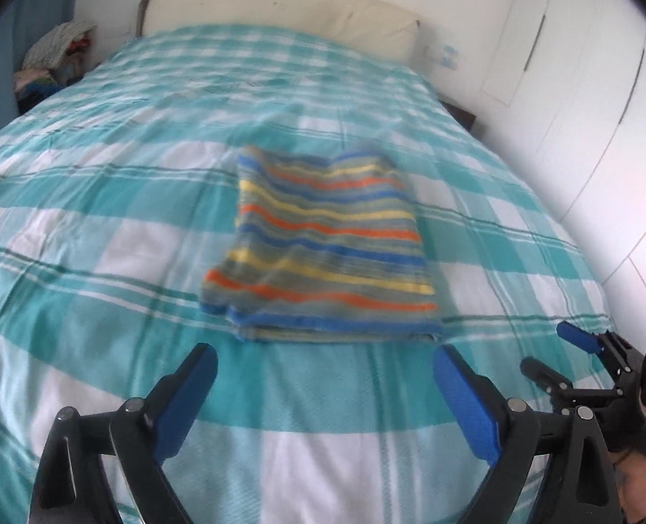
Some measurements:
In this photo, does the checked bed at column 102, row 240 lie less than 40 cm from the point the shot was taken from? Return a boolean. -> true
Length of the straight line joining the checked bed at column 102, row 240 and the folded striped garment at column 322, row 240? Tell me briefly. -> Roughly 21.9 cm in a straight line.
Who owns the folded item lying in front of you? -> I can't tell who owns it from a photo.
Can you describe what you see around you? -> I'm looking across a bed covered in a teal-and-white checked spread, with a folded cloth item striped in grey, blue, yellow and orange lying on it. Black gripper fingers with blue pads reach in from the lower edge, and another similar gripper with part of a hand is at the right. Behind are a cream headboard, white cupboard doors on the right and a small pile of fabric in the far left corner.
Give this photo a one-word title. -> Bedroom
